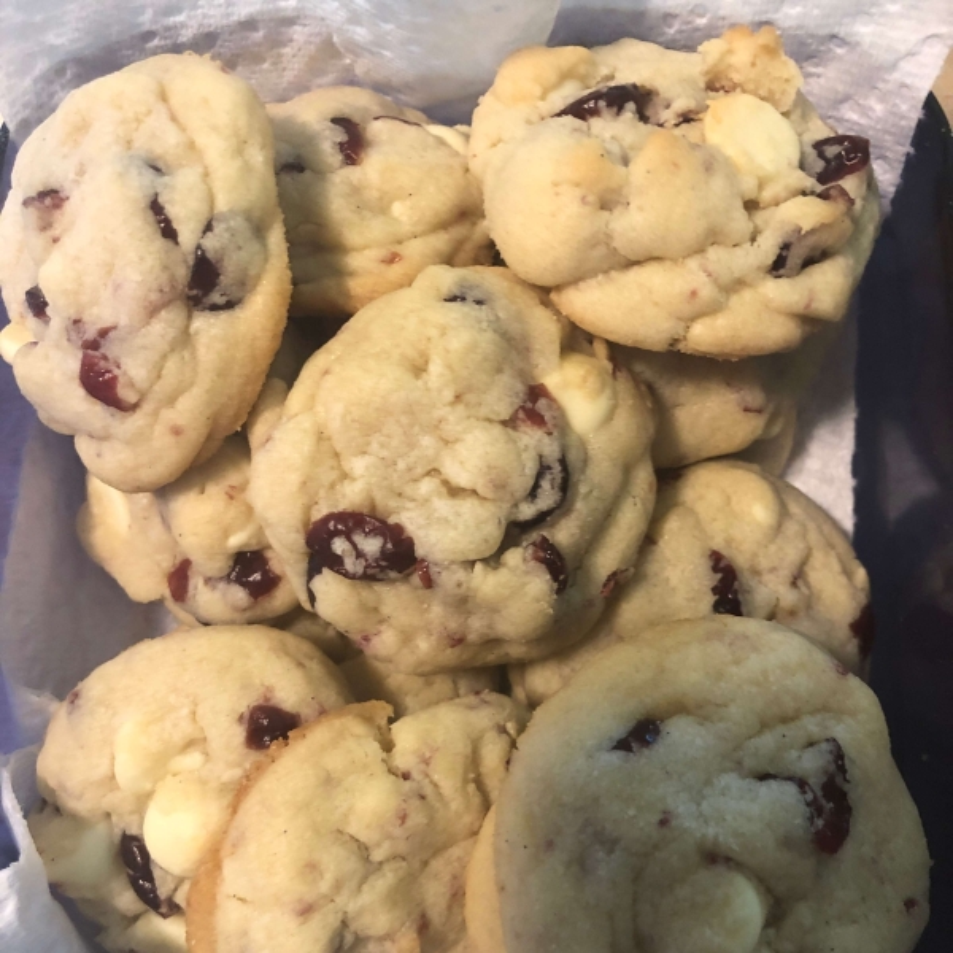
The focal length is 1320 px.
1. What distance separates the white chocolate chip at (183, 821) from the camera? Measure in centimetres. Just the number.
19.6
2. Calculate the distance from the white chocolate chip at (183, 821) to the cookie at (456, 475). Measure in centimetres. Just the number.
6.6
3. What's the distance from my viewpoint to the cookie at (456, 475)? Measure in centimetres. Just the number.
19.3
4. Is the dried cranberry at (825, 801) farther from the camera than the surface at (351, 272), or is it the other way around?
surface at (351, 272)
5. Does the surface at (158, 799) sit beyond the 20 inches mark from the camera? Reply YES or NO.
NO
